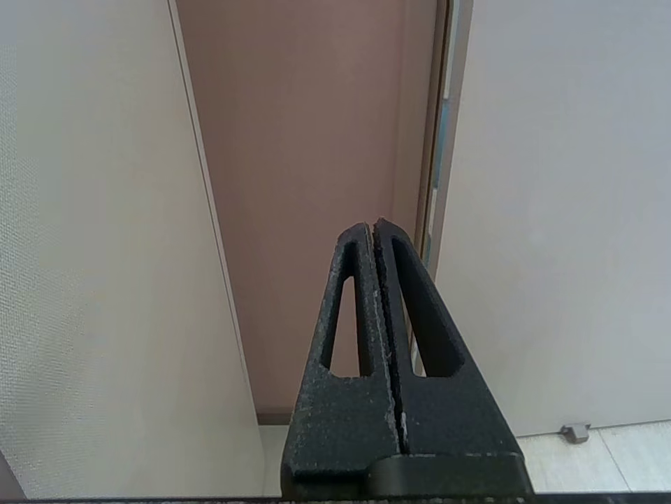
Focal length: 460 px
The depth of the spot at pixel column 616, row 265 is 64.0 cm.
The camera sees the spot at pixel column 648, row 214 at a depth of 59.4 cm.
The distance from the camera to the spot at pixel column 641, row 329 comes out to 71.7 cm.
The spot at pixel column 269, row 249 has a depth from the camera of 72.1 cm.
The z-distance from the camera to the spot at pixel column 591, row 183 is 56.6 cm.
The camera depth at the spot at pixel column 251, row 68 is 56.7 cm.
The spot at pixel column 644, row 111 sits 51.6 cm from the camera.
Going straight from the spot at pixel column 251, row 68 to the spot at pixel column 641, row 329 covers 70.4 cm.
